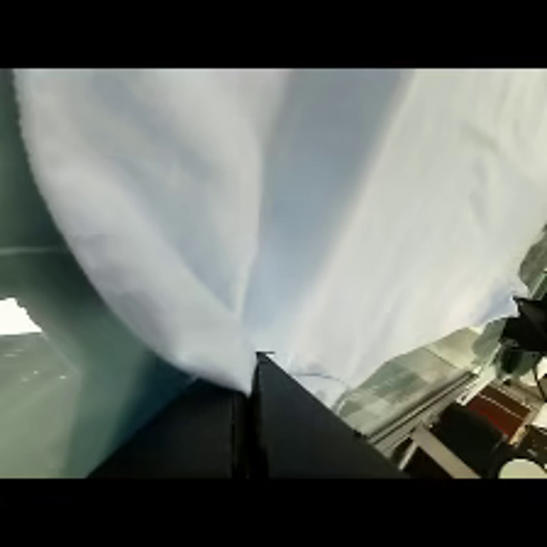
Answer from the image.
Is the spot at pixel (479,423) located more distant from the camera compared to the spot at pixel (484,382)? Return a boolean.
false
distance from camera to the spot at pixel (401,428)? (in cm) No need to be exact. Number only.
61
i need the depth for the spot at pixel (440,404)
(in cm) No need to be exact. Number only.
70
